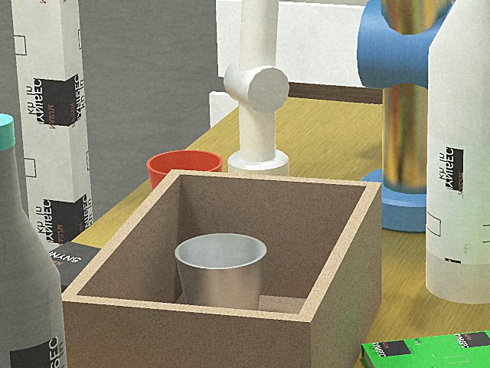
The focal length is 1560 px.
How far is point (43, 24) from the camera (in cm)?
291.9
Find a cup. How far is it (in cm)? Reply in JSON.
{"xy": [221, 280], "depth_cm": 134.5}
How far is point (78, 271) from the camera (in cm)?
147.5
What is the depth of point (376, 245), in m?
1.410
